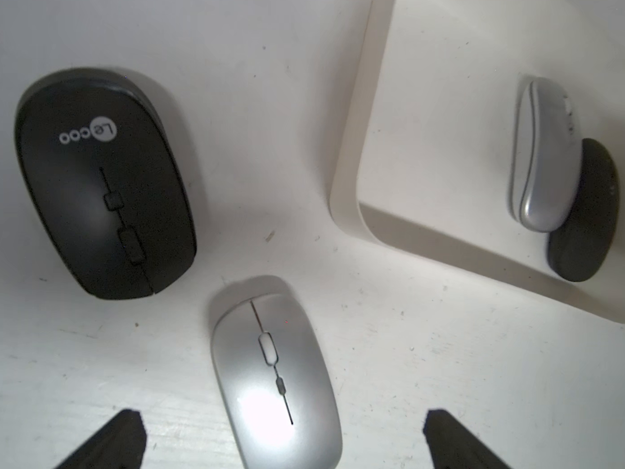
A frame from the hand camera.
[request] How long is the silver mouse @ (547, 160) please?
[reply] 11.0 cm.
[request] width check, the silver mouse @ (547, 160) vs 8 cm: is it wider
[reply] No.
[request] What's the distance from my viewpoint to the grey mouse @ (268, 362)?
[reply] 15.5 cm.
